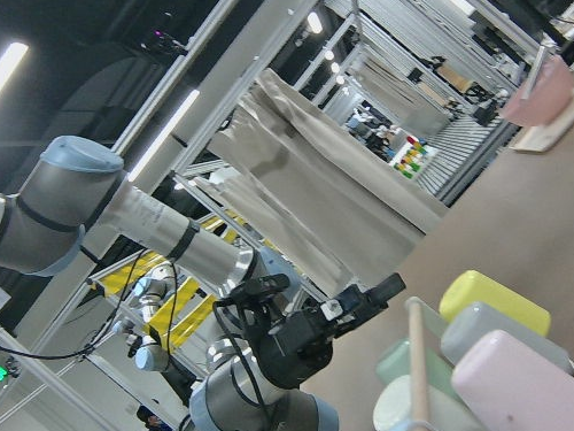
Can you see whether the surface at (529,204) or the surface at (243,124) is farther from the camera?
surface at (243,124)

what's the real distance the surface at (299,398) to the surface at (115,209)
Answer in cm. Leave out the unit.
47.3

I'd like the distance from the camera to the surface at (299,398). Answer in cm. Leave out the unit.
72.7

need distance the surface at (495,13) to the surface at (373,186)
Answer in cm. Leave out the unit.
82.3

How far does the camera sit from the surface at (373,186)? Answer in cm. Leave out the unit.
208.7

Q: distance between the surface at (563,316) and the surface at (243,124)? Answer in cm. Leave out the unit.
174.7

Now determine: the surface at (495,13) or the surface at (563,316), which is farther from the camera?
surface at (495,13)

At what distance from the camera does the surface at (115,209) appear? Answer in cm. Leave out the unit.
96.1

